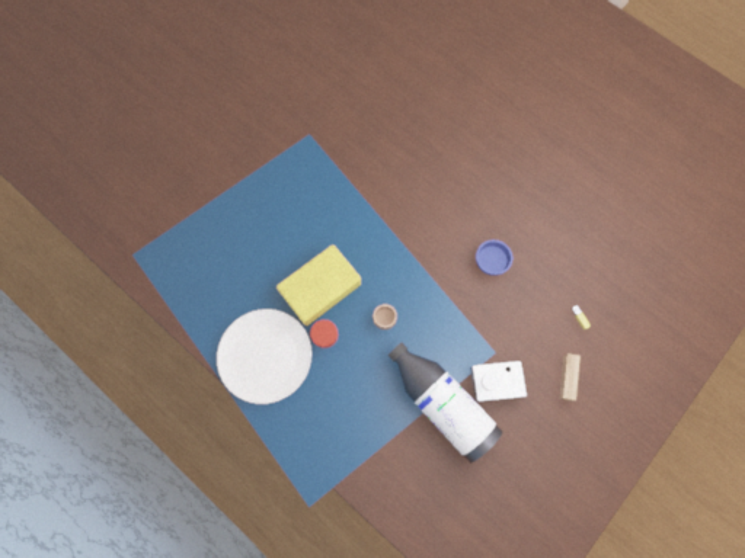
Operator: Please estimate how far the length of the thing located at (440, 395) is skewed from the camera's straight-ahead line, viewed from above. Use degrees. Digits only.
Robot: 43
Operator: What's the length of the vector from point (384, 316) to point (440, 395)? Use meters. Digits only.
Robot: 0.16
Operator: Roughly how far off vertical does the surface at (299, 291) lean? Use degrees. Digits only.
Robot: 90
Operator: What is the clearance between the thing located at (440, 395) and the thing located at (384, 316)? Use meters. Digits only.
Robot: 0.03
